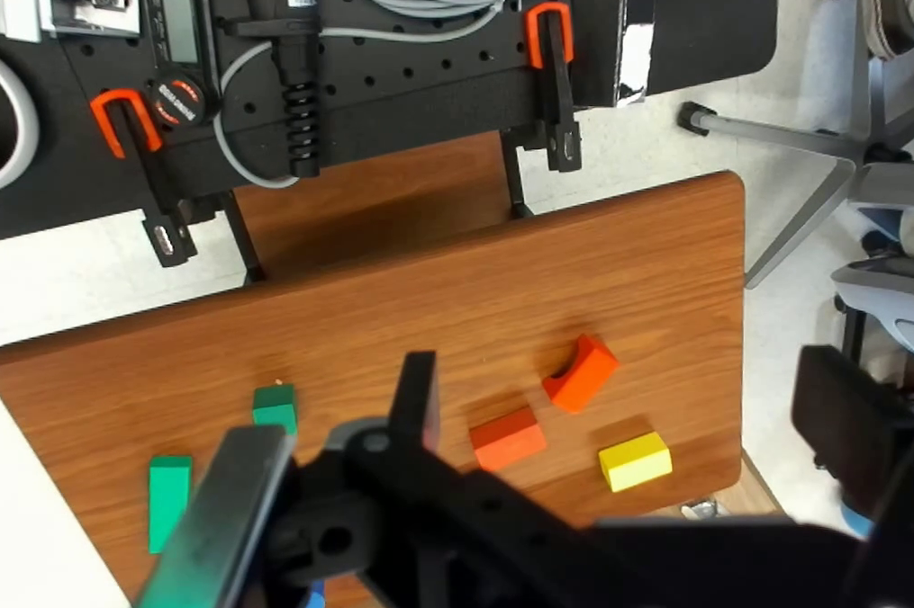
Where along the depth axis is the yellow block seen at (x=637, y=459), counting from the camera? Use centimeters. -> 62.4 cm
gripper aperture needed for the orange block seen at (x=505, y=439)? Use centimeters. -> 3.9 cm
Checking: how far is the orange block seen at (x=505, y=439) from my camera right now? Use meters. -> 0.574 m
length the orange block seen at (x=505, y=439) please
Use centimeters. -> 6.0 cm
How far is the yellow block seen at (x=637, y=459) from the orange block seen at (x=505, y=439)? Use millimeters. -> 138 mm
